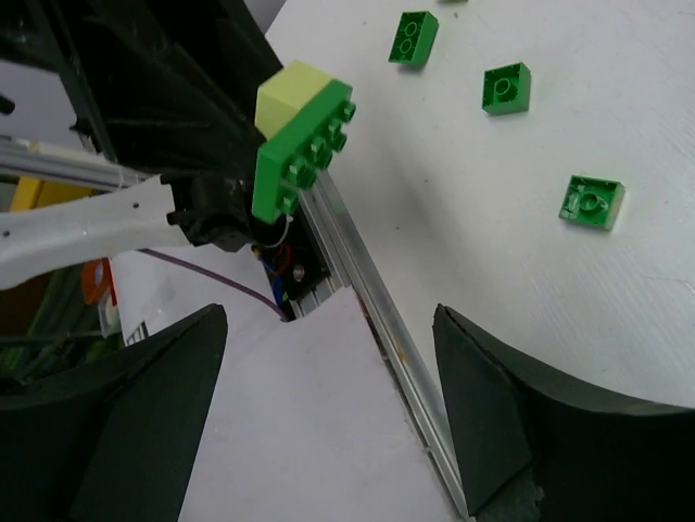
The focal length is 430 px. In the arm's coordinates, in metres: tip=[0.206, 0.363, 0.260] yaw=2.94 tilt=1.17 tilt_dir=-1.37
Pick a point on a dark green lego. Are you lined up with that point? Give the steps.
Dark green lego: pixel (416, 33)
Going straight down, the gripper lands at: (551, 318)
Gap right in the image ≈ -0.099 m
Gap up in the image ≈ 0.269 m
Image right, in the arm's axes = (cos(yaw), sin(yaw)) = (cos(2.94), sin(2.94)) = (-0.980, 0.200)
Image up, in the arm's axes = (-sin(yaw), cos(yaw)) = (-0.200, -0.980)
Move = gap right × image right + gap up × image up = -0.099 × (-0.980, 0.200) + 0.269 × (-0.200, -0.980) = (0.043, -0.283) m
New position = tip + move = (0.206, 0.363) + (0.043, -0.283) = (0.249, 0.080) m
Distance to move = √(0.043² + (-0.283)²) = 0.286 m
Lined up (within 0.02 m)? 0.286 ≥ 0.02, so no
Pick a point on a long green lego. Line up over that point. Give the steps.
Long green lego: pixel (300, 151)
Going straight down, the gripper lands at: (551, 318)
Gap right in the image ≈ -0.006 m
Gap up in the image ≈ 0.058 m
Image right, in the arm's axes = (cos(yaw), sin(yaw)) = (cos(2.94), sin(2.94)) = (-0.980, 0.200)
Image up, in the arm's axes = (-sin(yaw), cos(yaw)) = (-0.200, -0.980)
Move = gap right × image right + gap up × image up = -0.006 × (-0.980, 0.200) + 0.058 × (-0.200, -0.980) = (-0.006, -0.058) m
New position = tip + move = (0.206, 0.363) + (-0.006, -0.058) = (0.200, 0.305) m
Distance to move = √((-0.006)² + (-0.058)²) = 0.058 m
Lined up already (within 0.02 m)? 0.058 ≥ 0.02, so no
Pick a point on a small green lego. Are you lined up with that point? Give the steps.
Small green lego: pixel (592, 201)
Going straight down, the gripper lands at: (551, 318)
Gap right in the image ≈ 0.037 m
Gap up in the image ≈ 0.082 m
Image right, in the arm's axes = (cos(yaw), sin(yaw)) = (cos(2.94), sin(2.94)) = (-0.980, 0.200)
Image up, in the arm's axes = (-sin(yaw), cos(yaw)) = (-0.200, -0.980)
Move = gap right × image right + gap up × image up = 0.037 × (-0.980, 0.200) + 0.082 × (-0.200, -0.980) = (-0.053, -0.073) m
New position = tip + move = (0.206, 0.363) + (-0.053, -0.073) = (0.153, 0.290) m
Distance to move = √((-0.053)² + (-0.073)²) = 0.090 m
Lined up (within 0.02 m)? 0.090 ≥ 0.02, so no
